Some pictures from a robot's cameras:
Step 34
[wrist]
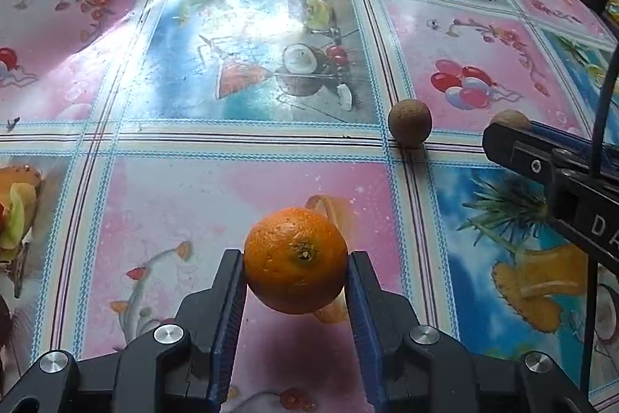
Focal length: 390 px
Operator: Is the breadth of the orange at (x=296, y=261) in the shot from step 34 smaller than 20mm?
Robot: no
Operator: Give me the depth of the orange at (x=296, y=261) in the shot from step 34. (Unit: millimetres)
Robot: The camera depth at the orange at (x=296, y=261) in the shot from step 34 is 108mm.
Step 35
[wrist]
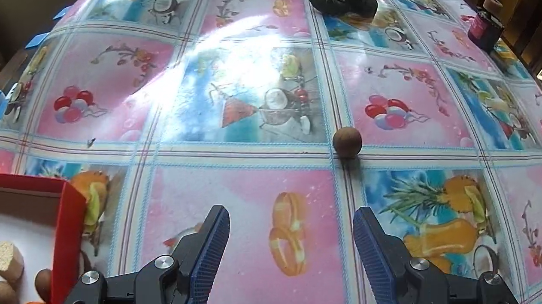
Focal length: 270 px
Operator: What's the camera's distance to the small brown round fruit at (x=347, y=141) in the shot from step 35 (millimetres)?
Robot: The small brown round fruit at (x=347, y=141) in the shot from step 35 lies at roughly 180mm from the camera.
